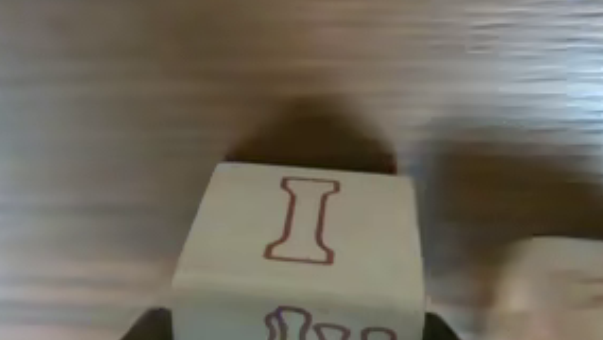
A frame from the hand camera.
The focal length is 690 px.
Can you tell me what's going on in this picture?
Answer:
A pale block with outlined markings on its faces sits close to the camera above a blurry brownish surface, with another pale object partly visible at the right.
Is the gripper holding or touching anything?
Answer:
It seems to be holding a pale block
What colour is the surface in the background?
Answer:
Greyish brown
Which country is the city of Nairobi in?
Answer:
Nairobi is in Kenya.
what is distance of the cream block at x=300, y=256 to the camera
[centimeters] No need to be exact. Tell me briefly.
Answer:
About 9 centimetres from the camera.
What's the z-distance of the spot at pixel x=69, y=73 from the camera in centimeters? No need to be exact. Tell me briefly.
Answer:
10 centimetres, roughly.
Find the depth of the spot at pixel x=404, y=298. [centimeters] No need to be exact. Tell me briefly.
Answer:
Close to 9 centimetres.
